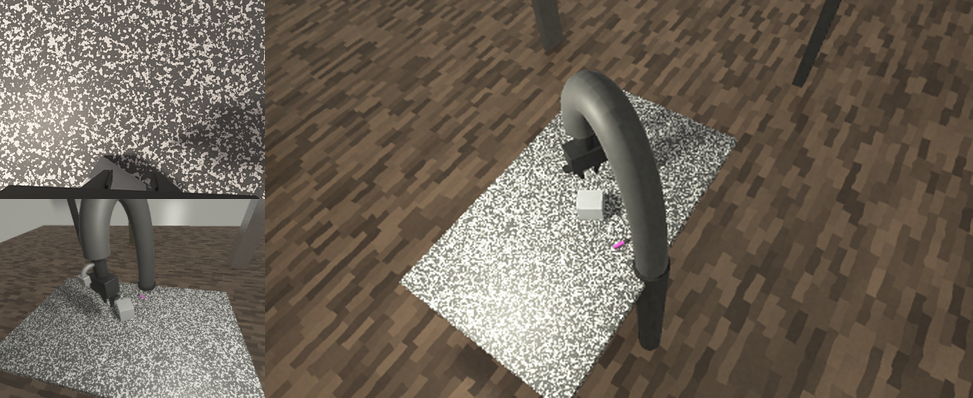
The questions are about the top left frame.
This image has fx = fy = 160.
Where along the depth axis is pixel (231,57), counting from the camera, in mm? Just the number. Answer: 195
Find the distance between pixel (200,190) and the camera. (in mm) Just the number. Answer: 196
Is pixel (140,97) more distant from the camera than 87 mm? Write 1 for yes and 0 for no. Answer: 1
